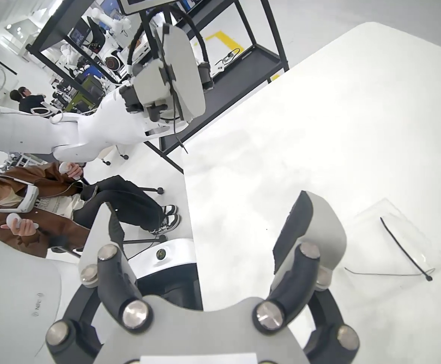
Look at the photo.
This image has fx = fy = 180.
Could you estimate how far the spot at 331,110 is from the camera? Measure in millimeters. 358 millimetres
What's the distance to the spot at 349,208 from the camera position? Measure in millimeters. 272 millimetres
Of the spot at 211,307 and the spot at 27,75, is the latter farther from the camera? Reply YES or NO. YES
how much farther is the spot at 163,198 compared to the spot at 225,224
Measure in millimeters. 943 millimetres
